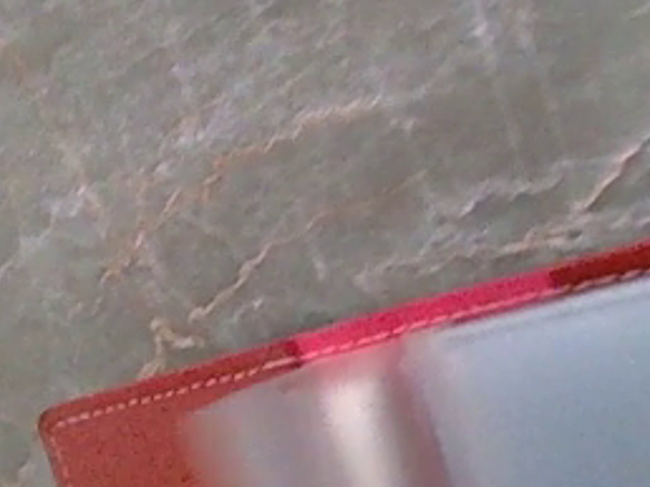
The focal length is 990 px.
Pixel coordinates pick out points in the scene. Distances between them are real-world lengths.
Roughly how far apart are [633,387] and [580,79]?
33mm

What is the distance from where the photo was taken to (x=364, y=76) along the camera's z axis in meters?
0.127

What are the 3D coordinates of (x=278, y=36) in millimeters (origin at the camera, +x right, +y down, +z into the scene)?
(-6, -28, 137)

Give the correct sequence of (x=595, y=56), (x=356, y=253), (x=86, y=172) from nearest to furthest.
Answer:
(x=595, y=56) < (x=356, y=253) < (x=86, y=172)

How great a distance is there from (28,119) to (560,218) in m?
0.117

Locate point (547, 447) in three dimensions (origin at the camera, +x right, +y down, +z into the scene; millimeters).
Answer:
(25, 23, 107)

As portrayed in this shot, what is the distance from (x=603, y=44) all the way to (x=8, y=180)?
136 millimetres

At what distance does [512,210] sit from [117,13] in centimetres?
8.0

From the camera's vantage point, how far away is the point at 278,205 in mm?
144

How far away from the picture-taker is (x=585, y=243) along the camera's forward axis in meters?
0.107

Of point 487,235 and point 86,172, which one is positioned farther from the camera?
point 86,172

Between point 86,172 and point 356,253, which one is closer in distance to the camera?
point 356,253

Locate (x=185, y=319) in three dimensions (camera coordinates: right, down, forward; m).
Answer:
(-0.023, 0.013, 0.167)

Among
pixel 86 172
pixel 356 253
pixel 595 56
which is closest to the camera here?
pixel 595 56

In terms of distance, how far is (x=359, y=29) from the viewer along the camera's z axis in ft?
0.413

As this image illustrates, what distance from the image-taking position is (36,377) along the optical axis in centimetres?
21.2

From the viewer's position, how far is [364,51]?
4.97 inches

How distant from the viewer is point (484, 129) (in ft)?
0.376

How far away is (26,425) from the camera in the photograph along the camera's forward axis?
22.2cm

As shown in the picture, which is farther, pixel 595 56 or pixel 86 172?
pixel 86 172

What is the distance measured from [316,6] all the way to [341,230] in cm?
2.9

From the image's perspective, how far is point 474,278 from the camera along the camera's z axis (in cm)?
12.0

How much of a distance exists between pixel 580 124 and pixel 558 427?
0.033m
